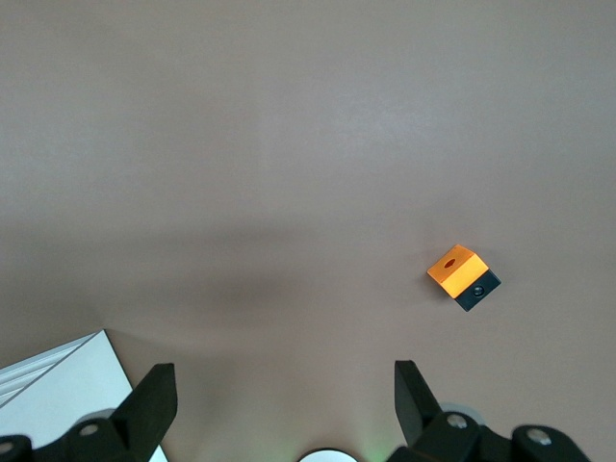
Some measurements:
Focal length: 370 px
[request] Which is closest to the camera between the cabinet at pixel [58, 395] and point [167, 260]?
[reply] Should be the cabinet at pixel [58, 395].
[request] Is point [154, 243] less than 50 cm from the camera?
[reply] No
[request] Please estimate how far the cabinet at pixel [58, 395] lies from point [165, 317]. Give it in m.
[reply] Just about 0.190 m.
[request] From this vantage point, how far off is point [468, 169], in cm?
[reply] 61.4 cm, roughly.
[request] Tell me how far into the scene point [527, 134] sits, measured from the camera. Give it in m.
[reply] Somewhere near 0.603 m.
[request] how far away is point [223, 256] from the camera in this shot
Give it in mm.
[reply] About 644 mm.
